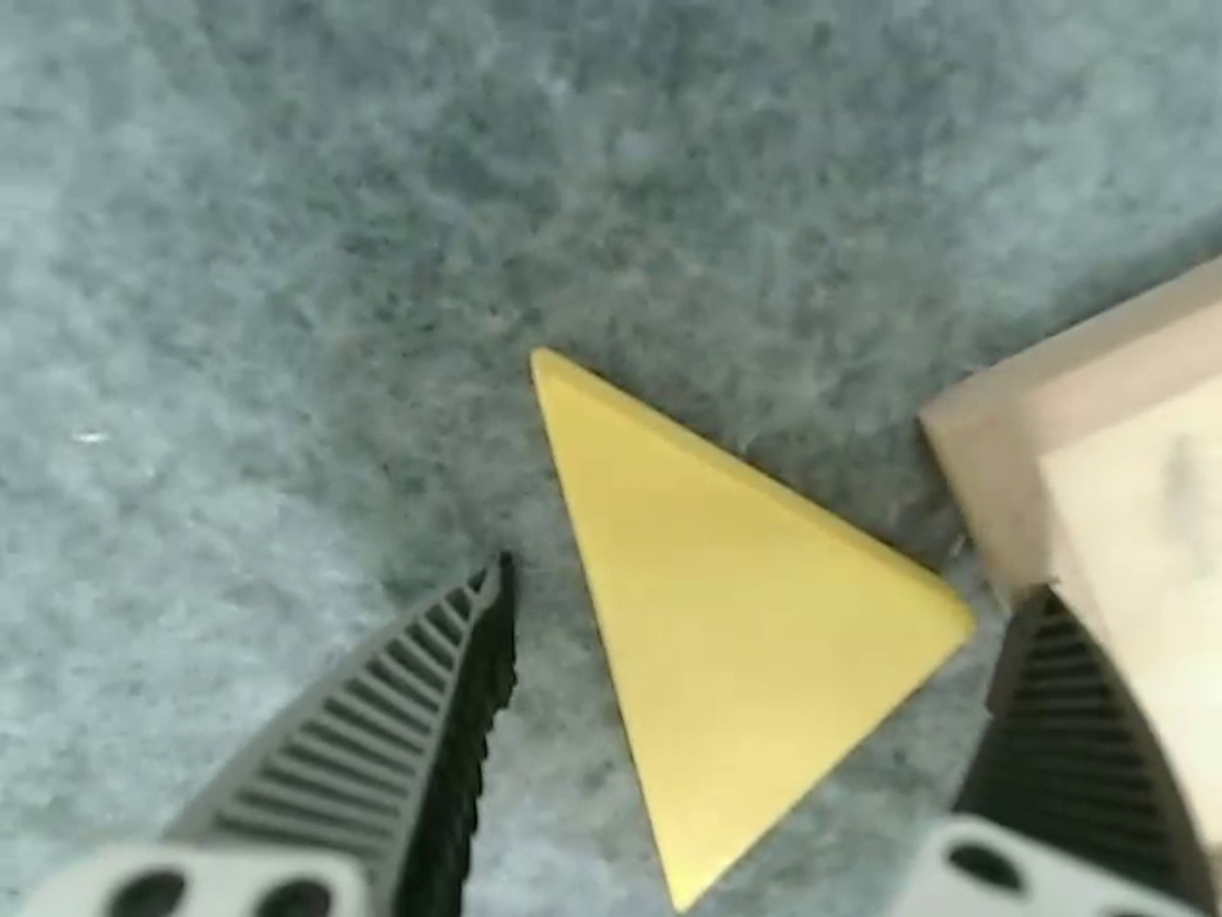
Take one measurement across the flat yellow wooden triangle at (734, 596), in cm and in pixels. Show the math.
Physical span ≈ 4.4 cm
Edge pixels: (599, 633), (898, 553)
Span in the image = √((898 - 599)² + (633 - 553)²) = 310 px
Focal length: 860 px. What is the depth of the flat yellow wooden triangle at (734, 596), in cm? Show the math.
Depth = focal length × physical span / span in the image = 860 × 4.4 / 310 = 12.2 cm
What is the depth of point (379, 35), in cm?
9.7
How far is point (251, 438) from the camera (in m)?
0.117
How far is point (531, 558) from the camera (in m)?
0.126
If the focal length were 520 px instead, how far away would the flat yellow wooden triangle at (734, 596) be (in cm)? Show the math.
Depth = focal length × physical span / span in the image = 520 × 4.4 / 310 = 7.4 cm
